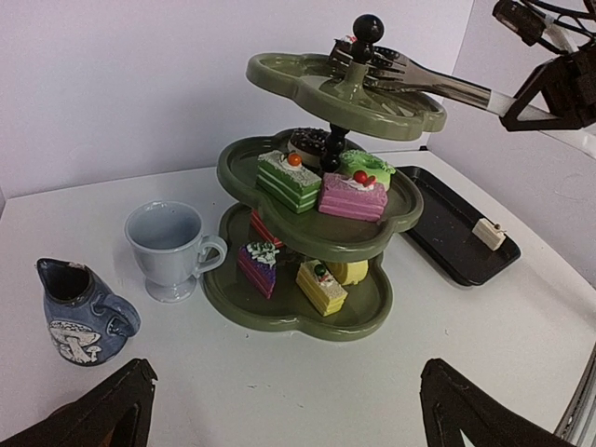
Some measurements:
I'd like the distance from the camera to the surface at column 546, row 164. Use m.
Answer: 0.633 metres
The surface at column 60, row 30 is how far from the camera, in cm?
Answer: 33.9 centimetres
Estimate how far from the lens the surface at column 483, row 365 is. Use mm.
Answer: 337 millimetres
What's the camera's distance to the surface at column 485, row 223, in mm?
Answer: 564 millimetres
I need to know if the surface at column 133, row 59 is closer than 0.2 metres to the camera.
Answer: No
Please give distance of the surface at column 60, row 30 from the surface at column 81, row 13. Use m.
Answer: 0.042 metres
